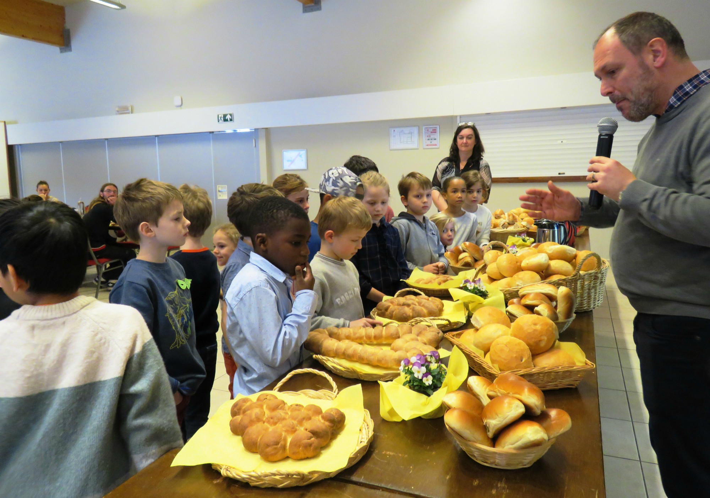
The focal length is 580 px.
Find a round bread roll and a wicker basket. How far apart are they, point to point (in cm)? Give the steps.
Round bread roll: at (522, 435), depth ≈ 113.5 cm
Wicker basket: at (303, 476), depth ≈ 113.2 cm
Gap across the image ≈ 43.6 cm
Depth gap = 113.5 - 113.2 = 0.3 cm
Straight-line distance = √(gap across the image² + depth gap²) = √(43.6² + 0.3²) = 43.6 cm
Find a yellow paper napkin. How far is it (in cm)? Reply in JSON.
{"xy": [245, 460], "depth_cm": 117.9}
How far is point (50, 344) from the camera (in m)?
1.227
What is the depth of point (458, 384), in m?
1.415
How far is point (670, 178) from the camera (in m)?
1.740
